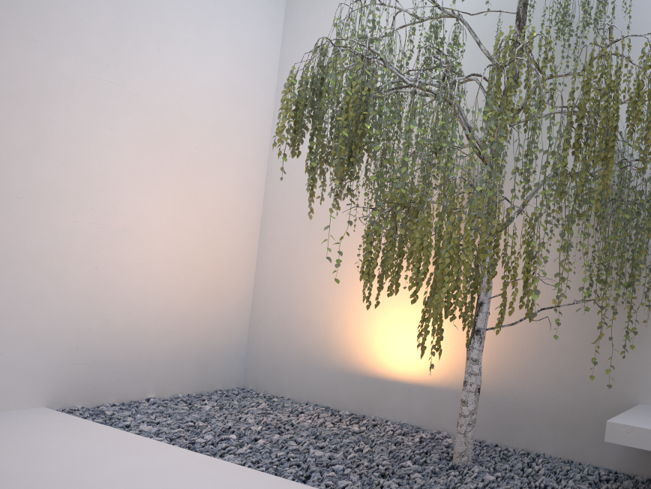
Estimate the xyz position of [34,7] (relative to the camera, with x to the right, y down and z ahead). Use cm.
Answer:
(-156, -129, 418)

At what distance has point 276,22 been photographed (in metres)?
5.46

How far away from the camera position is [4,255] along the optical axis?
411 cm

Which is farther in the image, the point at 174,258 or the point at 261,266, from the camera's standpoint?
the point at 261,266

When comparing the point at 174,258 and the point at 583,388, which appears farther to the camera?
the point at 174,258

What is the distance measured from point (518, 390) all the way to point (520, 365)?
163mm

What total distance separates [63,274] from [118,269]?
1.10 ft

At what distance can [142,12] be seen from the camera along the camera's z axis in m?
4.64

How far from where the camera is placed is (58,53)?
4.28 metres

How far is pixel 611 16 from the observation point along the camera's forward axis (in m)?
3.68

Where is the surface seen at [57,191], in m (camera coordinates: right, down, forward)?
(-1.52, -0.29, 4.30)

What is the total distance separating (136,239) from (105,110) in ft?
2.70

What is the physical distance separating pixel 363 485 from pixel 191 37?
11.0 feet

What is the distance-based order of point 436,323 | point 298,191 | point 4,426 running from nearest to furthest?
point 436,323
point 4,426
point 298,191

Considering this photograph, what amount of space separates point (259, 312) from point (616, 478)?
3125 mm

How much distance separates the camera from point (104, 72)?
4480 millimetres

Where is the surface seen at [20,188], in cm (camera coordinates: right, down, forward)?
(-165, -29, 416)

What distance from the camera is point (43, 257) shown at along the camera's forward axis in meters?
4.26

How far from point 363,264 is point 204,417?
6.29 feet

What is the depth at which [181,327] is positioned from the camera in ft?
16.3

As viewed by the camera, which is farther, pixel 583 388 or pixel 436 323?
pixel 583 388

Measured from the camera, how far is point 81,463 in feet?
10.5

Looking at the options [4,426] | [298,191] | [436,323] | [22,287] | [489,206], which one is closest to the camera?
[436,323]
